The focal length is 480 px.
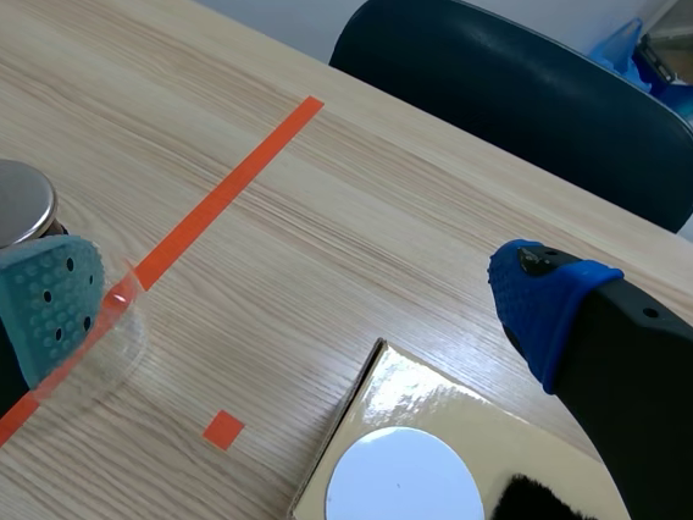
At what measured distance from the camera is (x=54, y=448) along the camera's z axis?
287 millimetres

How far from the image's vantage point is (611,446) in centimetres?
8.2

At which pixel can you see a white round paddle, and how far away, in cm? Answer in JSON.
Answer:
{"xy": [405, 487], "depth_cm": 21.4}

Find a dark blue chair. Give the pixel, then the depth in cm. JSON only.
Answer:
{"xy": [517, 77], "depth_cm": 52.2}

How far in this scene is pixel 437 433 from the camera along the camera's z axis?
0.230 metres

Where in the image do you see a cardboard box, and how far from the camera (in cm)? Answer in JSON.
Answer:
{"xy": [403, 390], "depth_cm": 23.8}

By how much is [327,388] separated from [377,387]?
10.9 centimetres

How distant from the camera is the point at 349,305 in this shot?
1.230 ft

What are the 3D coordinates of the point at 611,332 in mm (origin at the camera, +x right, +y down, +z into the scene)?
(44, 12, 80)

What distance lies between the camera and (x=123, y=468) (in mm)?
289

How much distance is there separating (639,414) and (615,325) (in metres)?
0.014

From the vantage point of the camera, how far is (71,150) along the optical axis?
405 mm

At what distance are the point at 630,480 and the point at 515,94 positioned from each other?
20.40 inches

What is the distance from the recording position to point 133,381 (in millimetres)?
316

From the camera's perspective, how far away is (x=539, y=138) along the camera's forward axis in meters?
0.525

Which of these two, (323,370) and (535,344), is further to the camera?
(323,370)

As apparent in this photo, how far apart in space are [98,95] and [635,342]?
1.629 feet

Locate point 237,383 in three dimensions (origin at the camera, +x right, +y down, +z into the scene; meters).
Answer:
(-0.075, 0.085, 0.328)

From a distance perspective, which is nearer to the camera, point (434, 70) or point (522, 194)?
point (522, 194)
